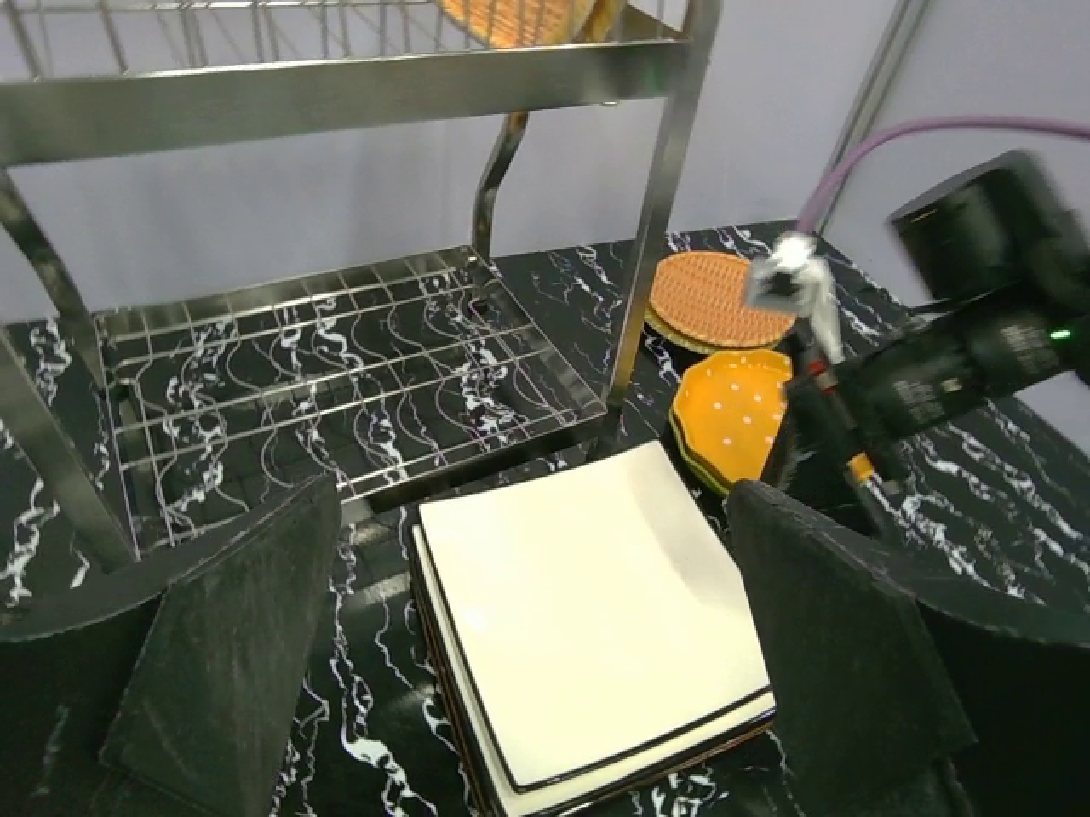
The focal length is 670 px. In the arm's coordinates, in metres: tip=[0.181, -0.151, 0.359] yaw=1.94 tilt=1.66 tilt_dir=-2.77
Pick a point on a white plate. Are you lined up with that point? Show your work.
White plate: pixel (603, 634)
Going straight down, the gripper lands: below the picture
Error right in the picture ≈ 0.073 m
Error up in the picture ≈ 0.125 m
Picture right, in the arm's axes = (cos(yaw), sin(yaw)) = (cos(1.94), sin(1.94)) = (-0.361, 0.933)
Picture up, in the arm's axes = (-sin(yaw), cos(yaw)) = (-0.933, -0.361)
Move = error right × picture right + error up × picture up = 0.073 × (-0.361, 0.933) + 0.125 × (-0.933, -0.361) = (-0.143, 0.023) m
Goal = tip + move = (0.181, -0.151) + (-0.143, 0.023) = (0.038, -0.128) m
Distance to move = √((-0.143)² + 0.023²) = 0.145 m
Lined up (within 0.02 m)? 0.145 ≥ 0.02, so no
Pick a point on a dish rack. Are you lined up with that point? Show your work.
Dish rack: pixel (191, 72)
Going straight down, the gripper lands: below the picture
Error right in the picture ≈ -0.141 m
Error up in the picture ≈ 0.184 m
Picture right, in the arm's axes = (cos(yaw), sin(yaw)) = (cos(1.94), sin(1.94)) = (-0.361, 0.933)
Picture up, in the arm's axes = (-sin(yaw), cos(yaw)) = (-0.933, -0.361)
Move = error right × picture right + error up × picture up = -0.141 × (-0.361, 0.933) + 0.184 × (-0.933, -0.361) = (-0.121, -0.198) m
Goal = tip + move = (0.181, -0.151) + (-0.121, -0.198) = (0.060, -0.349) m
Distance to move = √((-0.121)² + (-0.198)²) = 0.232 m
Lined up (within 0.02 m)? 0.232 ≥ 0.02, so no
